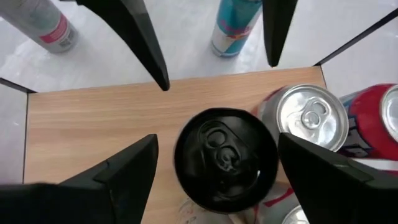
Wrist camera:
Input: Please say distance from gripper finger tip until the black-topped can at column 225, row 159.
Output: 8 millimeters.
